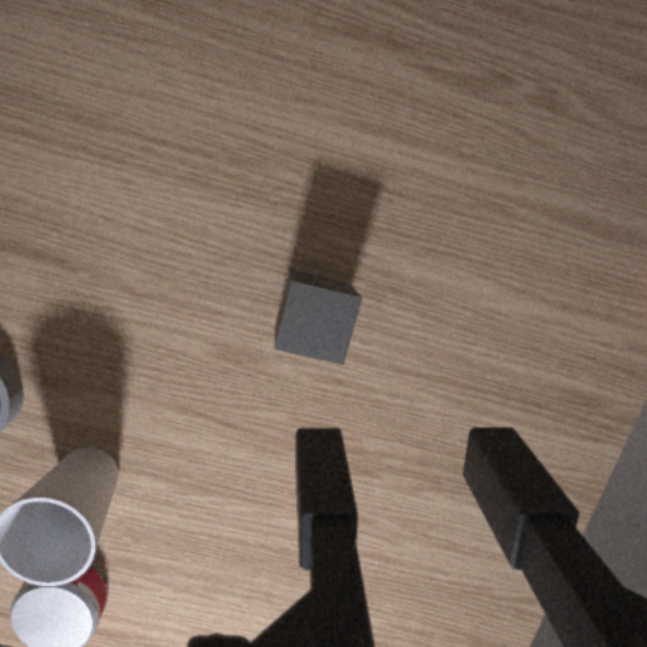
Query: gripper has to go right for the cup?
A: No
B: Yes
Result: A
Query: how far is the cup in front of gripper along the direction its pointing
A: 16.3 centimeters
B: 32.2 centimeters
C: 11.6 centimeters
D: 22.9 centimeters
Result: D
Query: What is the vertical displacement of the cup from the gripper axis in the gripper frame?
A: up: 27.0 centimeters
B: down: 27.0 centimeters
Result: B
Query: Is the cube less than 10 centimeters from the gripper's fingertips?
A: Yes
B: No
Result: B
